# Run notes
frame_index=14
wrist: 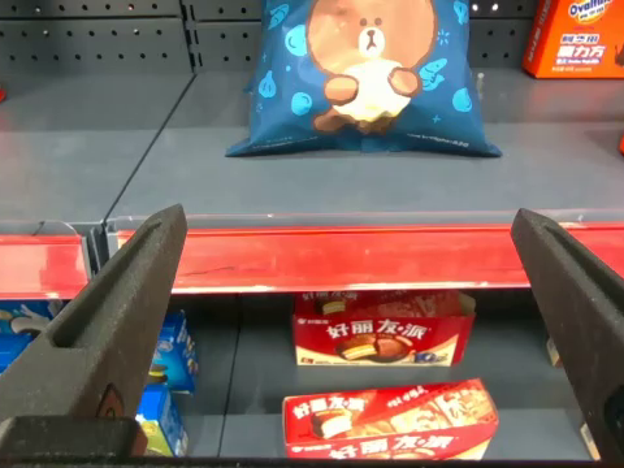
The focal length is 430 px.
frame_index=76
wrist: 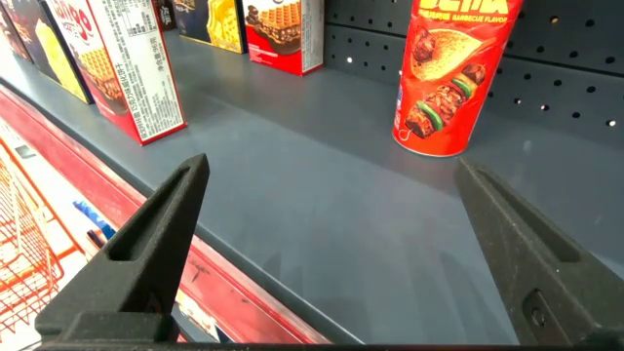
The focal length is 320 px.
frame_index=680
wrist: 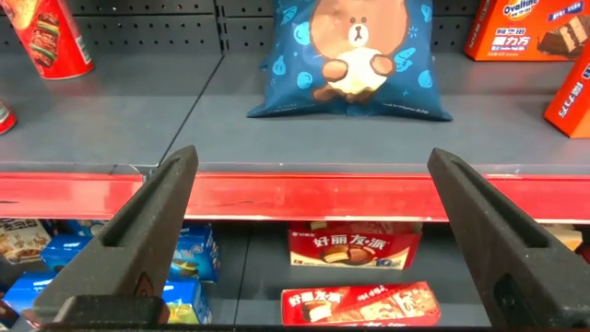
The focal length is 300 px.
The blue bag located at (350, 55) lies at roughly 11.7 inches from the camera.
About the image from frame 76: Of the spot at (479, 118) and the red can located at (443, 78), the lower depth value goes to the red can located at (443, 78).
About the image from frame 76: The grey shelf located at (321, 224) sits 9.6 inches from the camera.
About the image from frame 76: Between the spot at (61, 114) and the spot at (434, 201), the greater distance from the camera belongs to the spot at (61, 114).
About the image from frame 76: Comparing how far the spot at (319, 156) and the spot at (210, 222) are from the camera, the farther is the spot at (319, 156).
